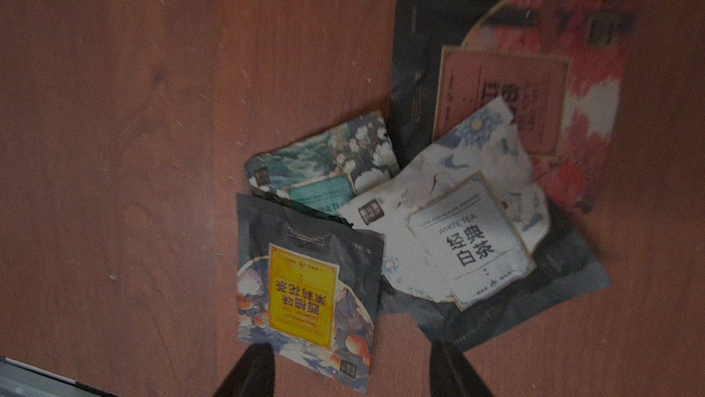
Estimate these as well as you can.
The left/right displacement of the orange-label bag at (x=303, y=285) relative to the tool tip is 2.7 centimeters to the left.
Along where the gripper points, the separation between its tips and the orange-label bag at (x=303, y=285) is 6.5 centimeters.
